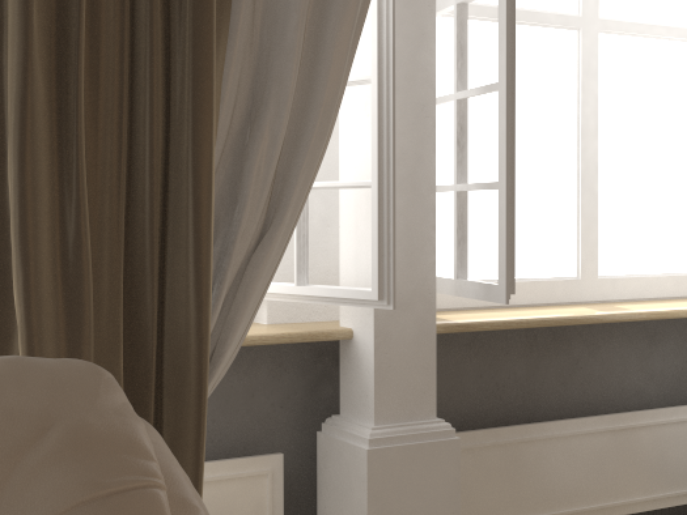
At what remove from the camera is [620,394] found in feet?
13.3

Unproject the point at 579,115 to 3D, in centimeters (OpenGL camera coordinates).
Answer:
(84, 50, -407)

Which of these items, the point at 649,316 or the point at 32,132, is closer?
the point at 32,132

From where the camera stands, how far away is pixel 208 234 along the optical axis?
2.42 metres

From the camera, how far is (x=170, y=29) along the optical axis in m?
2.45

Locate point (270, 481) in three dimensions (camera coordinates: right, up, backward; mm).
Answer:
(-205, -633, -3297)

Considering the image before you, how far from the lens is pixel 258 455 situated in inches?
130

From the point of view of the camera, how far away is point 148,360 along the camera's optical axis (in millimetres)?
2444

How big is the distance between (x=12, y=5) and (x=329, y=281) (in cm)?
150

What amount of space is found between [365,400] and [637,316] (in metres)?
1.07

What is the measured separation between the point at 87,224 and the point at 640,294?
2.50 metres

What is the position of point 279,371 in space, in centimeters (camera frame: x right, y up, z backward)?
(-19, -34, -343)

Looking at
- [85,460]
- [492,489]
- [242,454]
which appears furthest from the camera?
[492,489]

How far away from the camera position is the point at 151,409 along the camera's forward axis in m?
2.45

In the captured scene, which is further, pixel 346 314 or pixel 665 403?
pixel 665 403

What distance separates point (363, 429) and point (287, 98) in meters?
1.02

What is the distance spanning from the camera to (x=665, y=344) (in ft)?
13.6

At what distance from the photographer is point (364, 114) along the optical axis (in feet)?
10.4

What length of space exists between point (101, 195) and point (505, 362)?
1.82m

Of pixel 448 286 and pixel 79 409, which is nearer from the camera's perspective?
pixel 79 409

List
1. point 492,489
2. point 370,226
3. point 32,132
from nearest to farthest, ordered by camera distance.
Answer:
1. point 32,132
2. point 370,226
3. point 492,489

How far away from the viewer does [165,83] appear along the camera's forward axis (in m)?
2.45

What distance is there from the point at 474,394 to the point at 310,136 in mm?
1411
